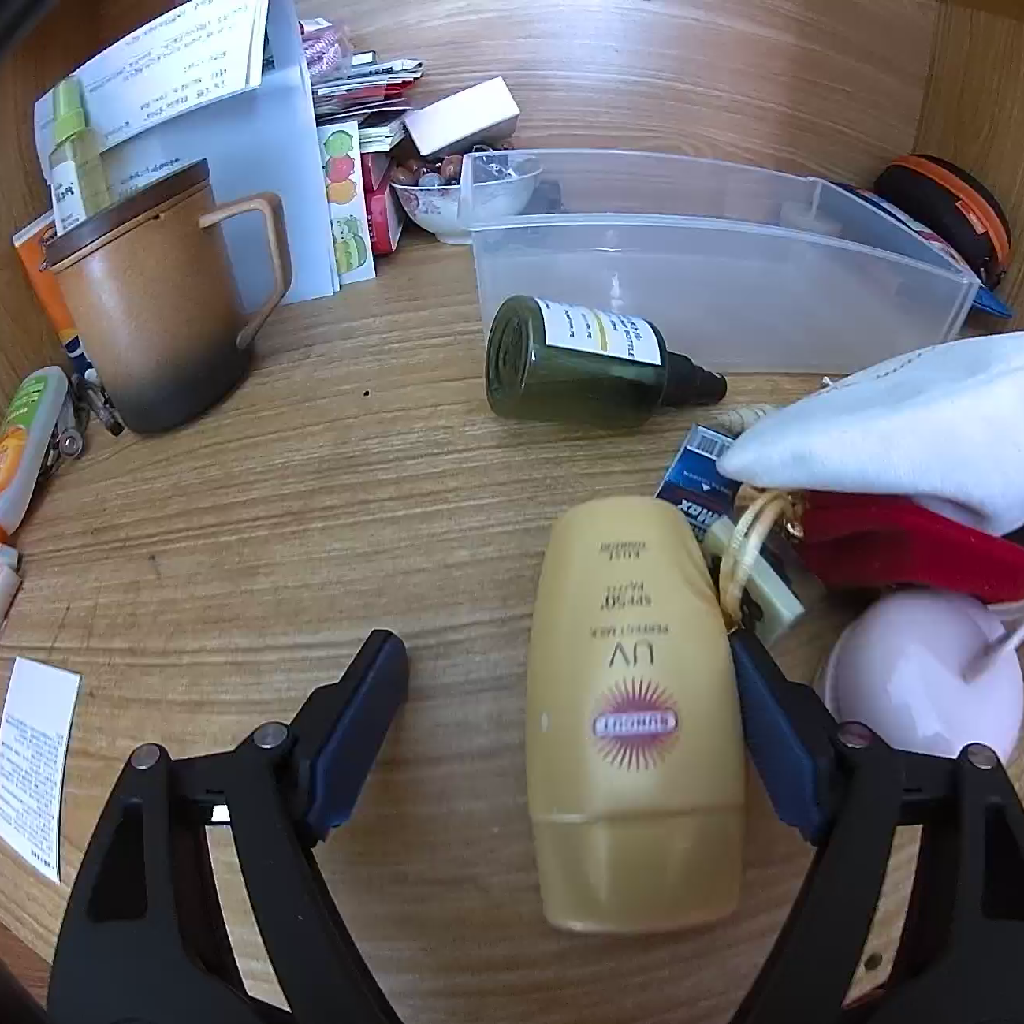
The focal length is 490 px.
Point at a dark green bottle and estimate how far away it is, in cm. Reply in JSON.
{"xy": [581, 367], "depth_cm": 14.1}
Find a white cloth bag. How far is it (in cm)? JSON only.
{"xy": [927, 418], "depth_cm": 8.3}
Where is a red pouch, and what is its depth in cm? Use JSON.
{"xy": [903, 545], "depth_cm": 9.0}
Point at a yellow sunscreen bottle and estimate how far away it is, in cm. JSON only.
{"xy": [634, 710], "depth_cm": 8.5}
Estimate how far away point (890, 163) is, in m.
0.327
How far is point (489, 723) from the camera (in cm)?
11.1
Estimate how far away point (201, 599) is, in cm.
12.5
